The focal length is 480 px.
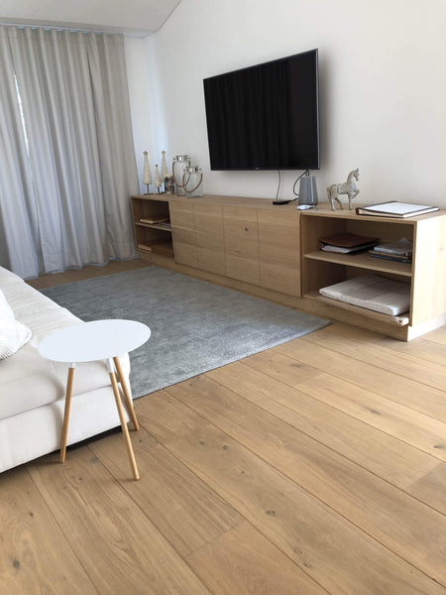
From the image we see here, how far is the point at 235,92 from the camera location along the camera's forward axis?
359 cm

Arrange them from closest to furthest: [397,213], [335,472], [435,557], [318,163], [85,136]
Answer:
[435,557] < [335,472] < [397,213] < [318,163] < [85,136]

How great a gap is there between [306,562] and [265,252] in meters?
2.20

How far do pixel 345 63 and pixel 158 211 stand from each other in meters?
2.46

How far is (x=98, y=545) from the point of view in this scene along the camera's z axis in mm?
1331

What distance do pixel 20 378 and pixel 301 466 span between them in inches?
38.0

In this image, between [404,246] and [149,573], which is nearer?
[149,573]

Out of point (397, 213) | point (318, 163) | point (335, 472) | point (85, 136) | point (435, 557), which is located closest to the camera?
point (435, 557)

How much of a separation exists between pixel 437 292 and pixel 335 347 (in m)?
0.60

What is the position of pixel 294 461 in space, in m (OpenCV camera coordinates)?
(0.24, 0.55, 1.62)

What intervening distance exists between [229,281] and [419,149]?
159 centimetres

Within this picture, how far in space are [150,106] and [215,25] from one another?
1.26 meters

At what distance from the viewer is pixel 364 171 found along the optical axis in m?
2.95

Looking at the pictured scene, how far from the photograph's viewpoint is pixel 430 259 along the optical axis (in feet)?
7.83

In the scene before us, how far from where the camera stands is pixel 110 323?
177 centimetres

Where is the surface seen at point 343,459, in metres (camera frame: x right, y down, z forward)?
(0.40, 0.54, 1.61)

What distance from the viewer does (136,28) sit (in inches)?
172

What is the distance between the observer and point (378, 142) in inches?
111

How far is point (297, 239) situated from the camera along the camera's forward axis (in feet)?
9.54

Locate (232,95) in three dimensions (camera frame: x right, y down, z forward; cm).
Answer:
(7, -151, 362)

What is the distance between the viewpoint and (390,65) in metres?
2.68

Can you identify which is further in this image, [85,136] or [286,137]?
[85,136]

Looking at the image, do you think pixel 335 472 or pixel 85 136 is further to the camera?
pixel 85 136
